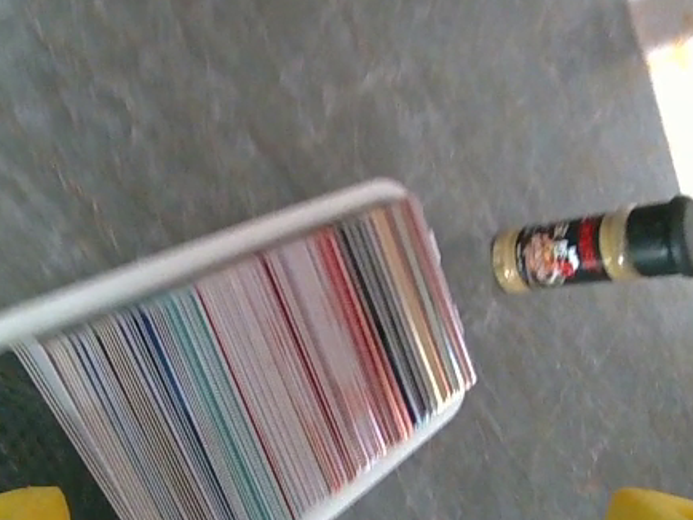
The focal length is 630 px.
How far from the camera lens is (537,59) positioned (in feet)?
1.389

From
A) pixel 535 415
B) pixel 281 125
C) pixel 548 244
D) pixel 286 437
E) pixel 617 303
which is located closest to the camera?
pixel 286 437

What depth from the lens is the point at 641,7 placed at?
53.5 cm

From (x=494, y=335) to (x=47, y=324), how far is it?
0.256 metres

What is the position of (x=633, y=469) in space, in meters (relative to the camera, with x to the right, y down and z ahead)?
(0.208, 0.152, 0.447)

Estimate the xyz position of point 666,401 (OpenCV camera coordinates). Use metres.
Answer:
(0.256, 0.113, 0.496)

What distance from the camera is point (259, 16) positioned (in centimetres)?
27.9

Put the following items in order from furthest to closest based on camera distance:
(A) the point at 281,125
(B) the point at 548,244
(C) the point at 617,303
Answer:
1. (C) the point at 617,303
2. (B) the point at 548,244
3. (A) the point at 281,125

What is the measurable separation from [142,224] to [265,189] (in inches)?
2.29

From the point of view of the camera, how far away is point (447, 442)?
0.324 meters

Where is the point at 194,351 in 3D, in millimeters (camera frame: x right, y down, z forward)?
(-45, 27, 182)

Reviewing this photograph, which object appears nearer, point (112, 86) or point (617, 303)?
point (112, 86)

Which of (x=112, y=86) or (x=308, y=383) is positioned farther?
(x=112, y=86)

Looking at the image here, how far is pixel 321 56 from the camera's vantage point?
0.299 meters

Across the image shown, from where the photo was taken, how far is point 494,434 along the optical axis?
0.350 m

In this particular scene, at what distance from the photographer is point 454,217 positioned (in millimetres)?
348

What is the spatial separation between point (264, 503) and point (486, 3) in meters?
0.329

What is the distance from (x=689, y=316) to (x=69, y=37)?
0.523 meters

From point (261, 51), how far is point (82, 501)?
0.646 feet

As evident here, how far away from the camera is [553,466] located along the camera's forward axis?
1.259 ft

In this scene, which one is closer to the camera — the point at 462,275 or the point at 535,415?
the point at 462,275

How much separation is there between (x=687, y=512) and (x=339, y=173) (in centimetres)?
23.4

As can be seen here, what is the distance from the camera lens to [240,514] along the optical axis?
0.601 ft
